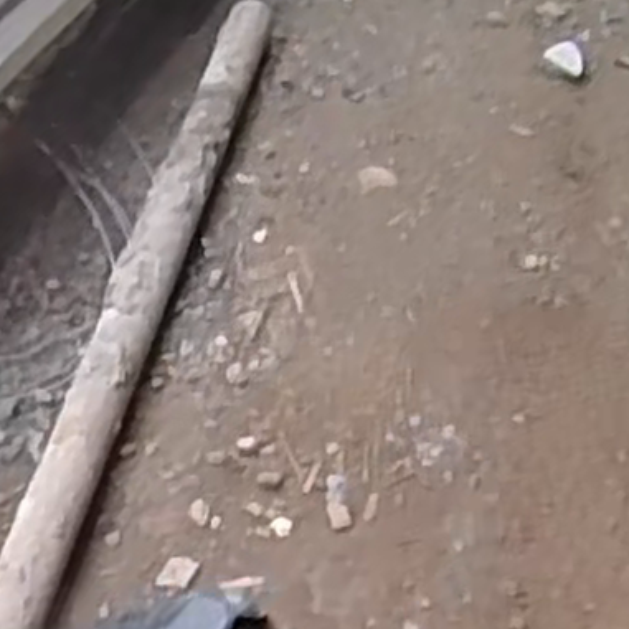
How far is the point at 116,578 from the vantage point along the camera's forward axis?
3.178 feet

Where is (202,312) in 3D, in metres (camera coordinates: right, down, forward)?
(-0.099, -0.002, 1.114)

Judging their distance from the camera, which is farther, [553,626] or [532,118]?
[532,118]

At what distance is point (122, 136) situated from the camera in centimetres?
122.2

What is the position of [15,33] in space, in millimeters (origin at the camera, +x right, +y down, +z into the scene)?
(-273, -256, 1132)

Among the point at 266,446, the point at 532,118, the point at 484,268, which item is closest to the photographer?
the point at 266,446

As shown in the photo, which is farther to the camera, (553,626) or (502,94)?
(502,94)

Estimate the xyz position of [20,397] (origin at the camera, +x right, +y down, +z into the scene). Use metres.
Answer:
(-0.247, 0.069, 1.069)

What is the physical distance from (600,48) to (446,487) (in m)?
0.568

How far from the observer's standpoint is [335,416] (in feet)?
3.429

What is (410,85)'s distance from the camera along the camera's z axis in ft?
4.268

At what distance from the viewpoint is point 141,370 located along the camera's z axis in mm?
1061

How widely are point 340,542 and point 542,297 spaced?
0.301 meters

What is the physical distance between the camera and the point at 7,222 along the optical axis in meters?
1.172

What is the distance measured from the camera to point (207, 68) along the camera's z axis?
1.257m

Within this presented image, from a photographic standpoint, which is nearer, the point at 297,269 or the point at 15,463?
the point at 15,463

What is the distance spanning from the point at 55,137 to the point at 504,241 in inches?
17.53

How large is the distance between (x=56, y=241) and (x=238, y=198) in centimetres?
17.4

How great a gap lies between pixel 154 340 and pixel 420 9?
0.530m

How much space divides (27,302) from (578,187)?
20.78 inches

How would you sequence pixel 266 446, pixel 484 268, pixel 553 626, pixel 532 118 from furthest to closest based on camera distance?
pixel 532 118
pixel 484 268
pixel 266 446
pixel 553 626

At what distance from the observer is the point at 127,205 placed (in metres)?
1.185

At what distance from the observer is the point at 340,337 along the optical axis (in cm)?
109.5
